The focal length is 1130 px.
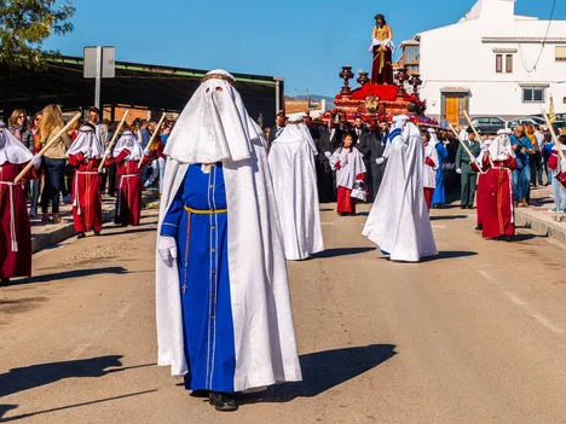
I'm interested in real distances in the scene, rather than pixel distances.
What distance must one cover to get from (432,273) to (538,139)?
21.2 metres

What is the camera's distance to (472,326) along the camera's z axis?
9.69 m

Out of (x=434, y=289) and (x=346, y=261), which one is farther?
(x=346, y=261)

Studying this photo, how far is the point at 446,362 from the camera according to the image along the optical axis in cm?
804

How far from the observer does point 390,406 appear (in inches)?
265

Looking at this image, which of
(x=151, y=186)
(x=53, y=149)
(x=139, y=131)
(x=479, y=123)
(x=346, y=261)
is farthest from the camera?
(x=479, y=123)

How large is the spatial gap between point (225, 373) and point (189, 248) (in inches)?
31.7

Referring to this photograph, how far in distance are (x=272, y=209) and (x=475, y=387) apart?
68.7 inches

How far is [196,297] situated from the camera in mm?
6799

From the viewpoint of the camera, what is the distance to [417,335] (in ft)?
30.3

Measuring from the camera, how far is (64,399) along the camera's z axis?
6.95 metres

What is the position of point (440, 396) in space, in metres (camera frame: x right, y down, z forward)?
(0.97, 1.14, 6.98)

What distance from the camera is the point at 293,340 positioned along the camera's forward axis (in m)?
6.91

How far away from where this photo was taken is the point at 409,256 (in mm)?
14995

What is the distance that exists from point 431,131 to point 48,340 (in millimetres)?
22158

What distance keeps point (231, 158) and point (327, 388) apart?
1.63 metres

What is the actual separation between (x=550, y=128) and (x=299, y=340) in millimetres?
7214

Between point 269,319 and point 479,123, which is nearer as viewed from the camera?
point 269,319

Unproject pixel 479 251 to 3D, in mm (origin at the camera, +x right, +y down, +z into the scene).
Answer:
(2913, 591, 16760)

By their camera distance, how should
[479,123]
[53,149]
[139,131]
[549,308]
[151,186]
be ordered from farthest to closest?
[479,123] → [151,186] → [139,131] → [53,149] → [549,308]

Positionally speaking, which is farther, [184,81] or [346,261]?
[184,81]

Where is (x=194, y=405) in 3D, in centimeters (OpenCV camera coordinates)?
(-53, 116, 677)

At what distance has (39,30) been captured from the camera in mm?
29249
